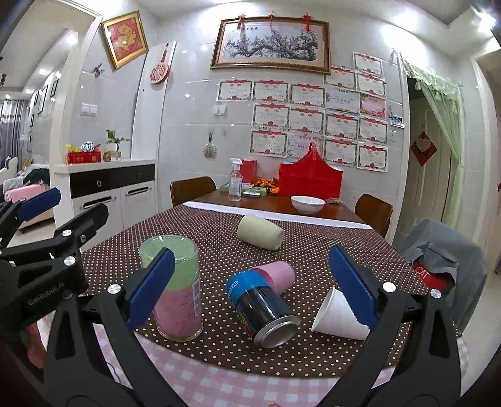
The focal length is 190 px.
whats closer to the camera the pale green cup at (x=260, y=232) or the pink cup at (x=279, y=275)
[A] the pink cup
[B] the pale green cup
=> A
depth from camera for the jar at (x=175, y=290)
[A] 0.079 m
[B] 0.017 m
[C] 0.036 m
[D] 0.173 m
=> D
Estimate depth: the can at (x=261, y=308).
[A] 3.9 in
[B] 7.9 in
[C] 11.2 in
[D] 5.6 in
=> B
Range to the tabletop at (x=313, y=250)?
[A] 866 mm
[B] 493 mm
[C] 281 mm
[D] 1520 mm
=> B
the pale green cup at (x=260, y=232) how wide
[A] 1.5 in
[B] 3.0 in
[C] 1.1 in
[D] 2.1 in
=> B
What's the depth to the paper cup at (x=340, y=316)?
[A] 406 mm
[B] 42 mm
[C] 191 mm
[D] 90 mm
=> C
